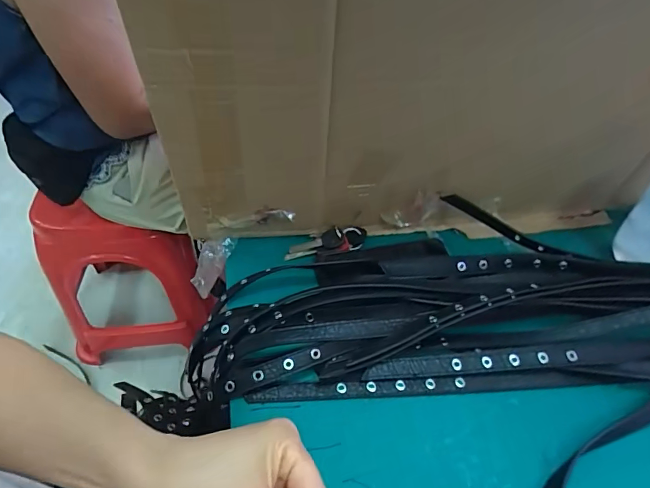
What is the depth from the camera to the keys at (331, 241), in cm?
52.3
